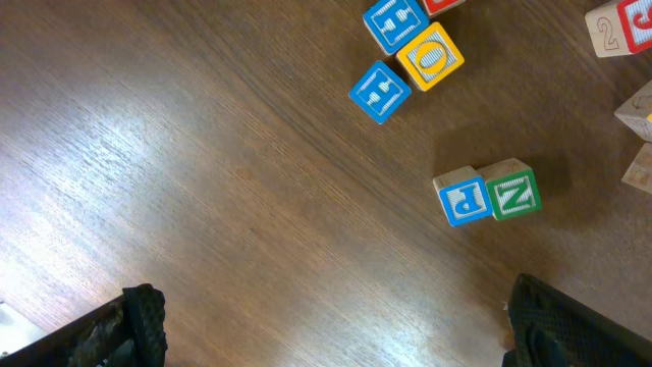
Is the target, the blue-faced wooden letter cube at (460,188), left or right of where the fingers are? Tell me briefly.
Easy: right.
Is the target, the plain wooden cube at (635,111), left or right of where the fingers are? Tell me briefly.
Easy: right.
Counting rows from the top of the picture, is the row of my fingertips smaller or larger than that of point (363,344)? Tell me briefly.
The row number is smaller for the fingertips.
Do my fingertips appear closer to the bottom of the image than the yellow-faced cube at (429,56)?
Yes.
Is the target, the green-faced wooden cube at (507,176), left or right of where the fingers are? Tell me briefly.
Easy: right.
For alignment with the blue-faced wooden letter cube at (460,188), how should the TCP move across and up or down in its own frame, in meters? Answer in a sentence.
The sideways and vertical offset from the gripper's axis to the blue-faced wooden letter cube at (460,188) is 0.092 metres right and 0.029 metres down.
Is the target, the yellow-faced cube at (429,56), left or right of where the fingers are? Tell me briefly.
Easy: right.
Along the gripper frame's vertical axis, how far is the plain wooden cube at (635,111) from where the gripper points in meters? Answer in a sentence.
You need 0.023 metres up.
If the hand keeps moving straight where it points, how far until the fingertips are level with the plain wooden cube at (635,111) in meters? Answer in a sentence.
The plain wooden cube at (635,111) is 0.134 metres ahead.
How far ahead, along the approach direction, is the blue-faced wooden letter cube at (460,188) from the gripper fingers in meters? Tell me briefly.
Around 0.130 metres to go.
